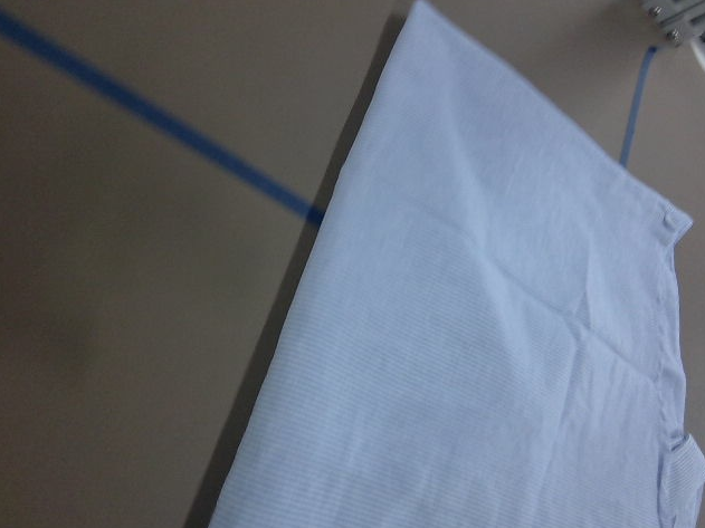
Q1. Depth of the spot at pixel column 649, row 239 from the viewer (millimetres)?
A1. 430 millimetres

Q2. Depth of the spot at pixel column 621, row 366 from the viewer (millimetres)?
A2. 378 millimetres

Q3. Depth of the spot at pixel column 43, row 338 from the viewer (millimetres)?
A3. 202 millimetres

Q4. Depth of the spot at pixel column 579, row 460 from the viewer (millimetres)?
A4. 344 millimetres

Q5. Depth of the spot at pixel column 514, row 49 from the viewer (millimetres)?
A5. 381 millimetres

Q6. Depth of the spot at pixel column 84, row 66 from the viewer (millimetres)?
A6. 226 millimetres

